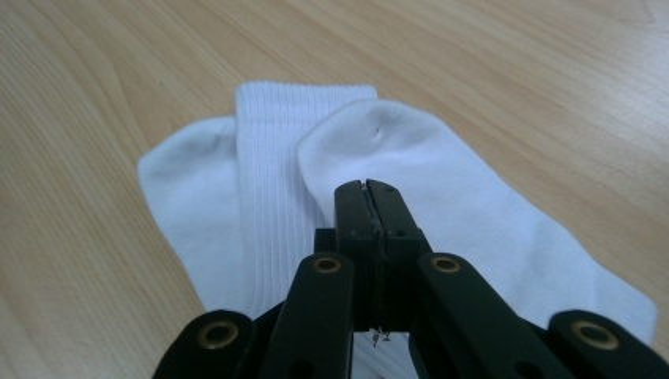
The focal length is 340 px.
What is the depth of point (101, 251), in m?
0.156
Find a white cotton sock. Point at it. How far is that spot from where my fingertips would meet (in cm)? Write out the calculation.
Where the fingertips would meet: at (360, 215), depth ≈ 11.2 cm
White cotton sock: at (382, 141), depth ≈ 15.7 cm
Ahead = object depth − fingertip depth = 15.7 − 11.2 = 4.5 cm
Right of the fingertips ≈ 1.4 cm
Down from the fingertips ≈ -3.1 cm
Total distance = √(ahead² + right² + down²) = √(4.5² + 1.4² + (-3.1)²) = 5.6 cm
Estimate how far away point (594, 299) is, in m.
0.134
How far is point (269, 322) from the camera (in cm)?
6.5
